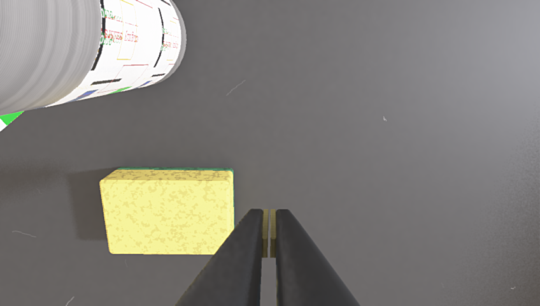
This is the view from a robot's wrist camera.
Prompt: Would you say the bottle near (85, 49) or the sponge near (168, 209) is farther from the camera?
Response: the sponge

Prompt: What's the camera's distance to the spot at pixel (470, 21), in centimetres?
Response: approx. 22cm

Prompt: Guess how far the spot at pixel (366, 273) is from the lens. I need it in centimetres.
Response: approx. 27cm

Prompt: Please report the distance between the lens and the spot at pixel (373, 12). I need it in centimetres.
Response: approx. 21cm

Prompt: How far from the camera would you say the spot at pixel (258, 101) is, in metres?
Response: approx. 0.23m

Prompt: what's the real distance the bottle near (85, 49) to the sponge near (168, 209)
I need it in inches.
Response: approx. 5in

